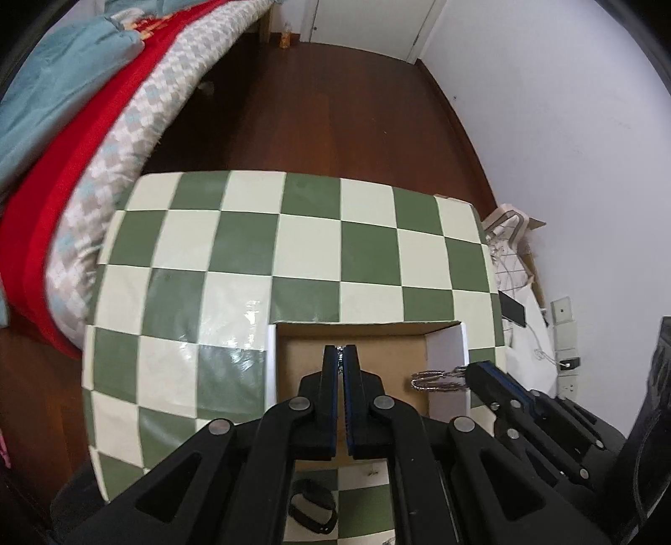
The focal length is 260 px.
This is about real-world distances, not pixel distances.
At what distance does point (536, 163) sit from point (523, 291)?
51.2 cm

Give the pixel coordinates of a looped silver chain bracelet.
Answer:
(436,380)

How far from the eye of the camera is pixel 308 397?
3.38 inches

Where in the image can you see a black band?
(313, 509)

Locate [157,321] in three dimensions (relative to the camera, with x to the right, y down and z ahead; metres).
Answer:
(-0.194, 0.040, 0.227)

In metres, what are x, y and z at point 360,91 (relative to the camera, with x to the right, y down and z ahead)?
(0.123, -1.062, 1.122)

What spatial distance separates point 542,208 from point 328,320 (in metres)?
0.923

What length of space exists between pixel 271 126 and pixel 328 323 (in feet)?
3.363

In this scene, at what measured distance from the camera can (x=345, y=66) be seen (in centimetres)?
121.1

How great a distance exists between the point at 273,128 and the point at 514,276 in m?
1.063

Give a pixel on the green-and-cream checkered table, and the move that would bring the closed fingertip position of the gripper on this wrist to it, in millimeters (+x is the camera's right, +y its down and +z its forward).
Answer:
(294, 247), offset (-49, -76, 155)

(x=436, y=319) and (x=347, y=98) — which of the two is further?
(x=347, y=98)

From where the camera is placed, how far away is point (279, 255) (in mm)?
279

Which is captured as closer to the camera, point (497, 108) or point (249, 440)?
point (249, 440)

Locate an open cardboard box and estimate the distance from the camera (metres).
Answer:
[447,348], 0.242 metres

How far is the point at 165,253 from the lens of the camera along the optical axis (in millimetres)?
249

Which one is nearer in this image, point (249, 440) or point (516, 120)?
point (249, 440)

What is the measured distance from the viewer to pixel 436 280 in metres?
0.314

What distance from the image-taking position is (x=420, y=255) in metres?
0.320

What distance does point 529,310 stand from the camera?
65.3 centimetres

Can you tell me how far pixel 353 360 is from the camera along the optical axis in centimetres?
10.8
